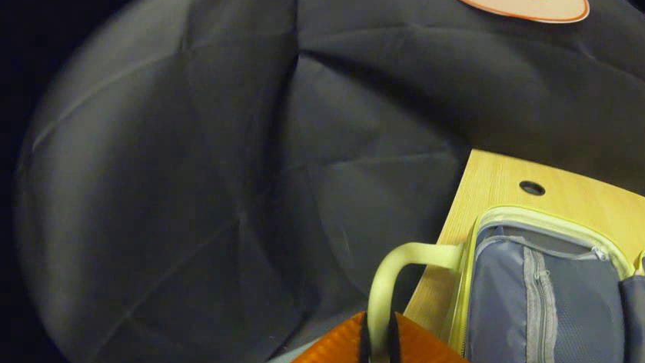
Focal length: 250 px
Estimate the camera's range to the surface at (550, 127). 0.362 metres
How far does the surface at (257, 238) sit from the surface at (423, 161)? 0.485 metres
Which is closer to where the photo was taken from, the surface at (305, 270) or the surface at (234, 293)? The surface at (234, 293)
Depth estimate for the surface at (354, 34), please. 0.503 metres
